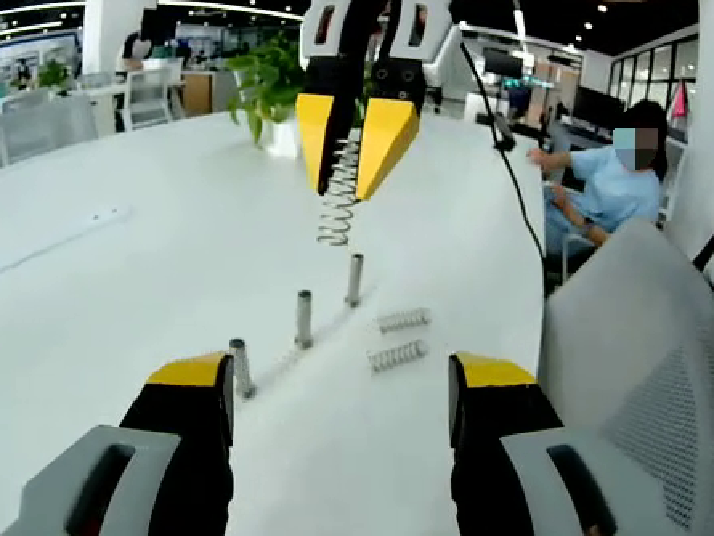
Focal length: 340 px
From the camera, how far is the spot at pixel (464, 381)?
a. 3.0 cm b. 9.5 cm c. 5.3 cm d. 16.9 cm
b. 9.5 cm

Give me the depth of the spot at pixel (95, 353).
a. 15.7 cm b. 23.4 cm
b. 23.4 cm

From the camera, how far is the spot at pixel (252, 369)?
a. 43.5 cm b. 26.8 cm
b. 26.8 cm

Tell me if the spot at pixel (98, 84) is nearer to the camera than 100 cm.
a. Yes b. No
b. No

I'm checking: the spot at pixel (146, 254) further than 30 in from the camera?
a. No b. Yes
a. No

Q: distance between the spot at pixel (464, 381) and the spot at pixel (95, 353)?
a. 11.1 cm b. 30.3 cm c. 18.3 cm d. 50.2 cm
b. 30.3 cm

